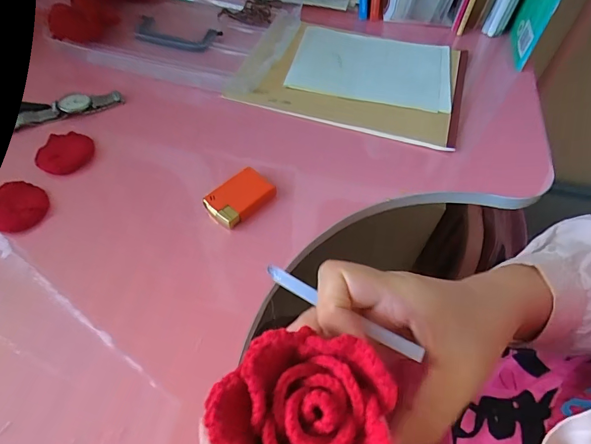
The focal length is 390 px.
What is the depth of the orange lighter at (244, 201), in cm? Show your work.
Opposite edges: (213, 218), (267, 178)
Actual span ≈ 6.0 cm
Span in the image = √((267 − 213)² + (218 − 178)²) = 67 px
Distance = focal length × actual span / span in the image = 390 × 6.0 / 67 = 34.9 cm
